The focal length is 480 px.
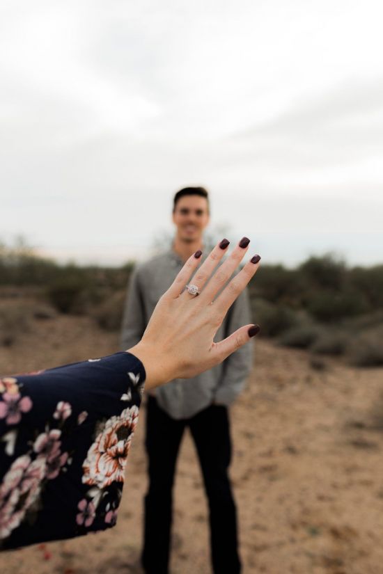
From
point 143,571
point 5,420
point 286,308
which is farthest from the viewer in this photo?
point 286,308

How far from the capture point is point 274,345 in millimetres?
9930

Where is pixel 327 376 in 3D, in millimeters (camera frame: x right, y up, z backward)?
(2172, -1433, -7609)

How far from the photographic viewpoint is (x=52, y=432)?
0.72 metres

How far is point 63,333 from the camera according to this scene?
397 inches

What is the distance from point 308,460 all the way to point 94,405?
4380 millimetres

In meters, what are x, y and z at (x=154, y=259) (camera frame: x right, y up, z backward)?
(-0.20, 0.15, -2.63)

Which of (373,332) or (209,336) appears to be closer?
(209,336)

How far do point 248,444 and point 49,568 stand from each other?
8.50ft

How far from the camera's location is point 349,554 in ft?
10.3

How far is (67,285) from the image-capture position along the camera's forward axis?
12.7 meters

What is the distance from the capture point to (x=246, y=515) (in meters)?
3.68

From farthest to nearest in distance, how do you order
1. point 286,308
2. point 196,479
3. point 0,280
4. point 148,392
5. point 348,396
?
1. point 0,280
2. point 286,308
3. point 348,396
4. point 196,479
5. point 148,392

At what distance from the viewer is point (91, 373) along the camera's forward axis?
31.7 inches

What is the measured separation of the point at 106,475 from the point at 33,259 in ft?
58.4

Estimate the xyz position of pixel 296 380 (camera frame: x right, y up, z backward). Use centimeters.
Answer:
(164, -146, -742)

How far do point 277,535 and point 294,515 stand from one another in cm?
33

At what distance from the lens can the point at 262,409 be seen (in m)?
6.24

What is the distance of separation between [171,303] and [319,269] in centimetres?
1729

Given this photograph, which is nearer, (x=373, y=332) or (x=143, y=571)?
(x=143, y=571)

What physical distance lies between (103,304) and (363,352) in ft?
20.5

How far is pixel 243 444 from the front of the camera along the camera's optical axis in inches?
202

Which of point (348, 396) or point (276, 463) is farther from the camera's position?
point (348, 396)
